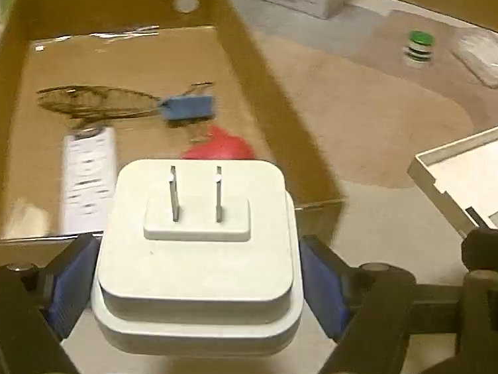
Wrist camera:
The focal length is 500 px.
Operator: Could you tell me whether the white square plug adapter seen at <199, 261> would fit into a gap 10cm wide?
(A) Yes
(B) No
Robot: (A)
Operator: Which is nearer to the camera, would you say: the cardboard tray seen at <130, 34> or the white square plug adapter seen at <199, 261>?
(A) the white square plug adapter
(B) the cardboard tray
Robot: (A)
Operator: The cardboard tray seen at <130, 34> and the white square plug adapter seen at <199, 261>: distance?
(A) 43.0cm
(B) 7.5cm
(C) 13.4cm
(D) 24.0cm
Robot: (A)
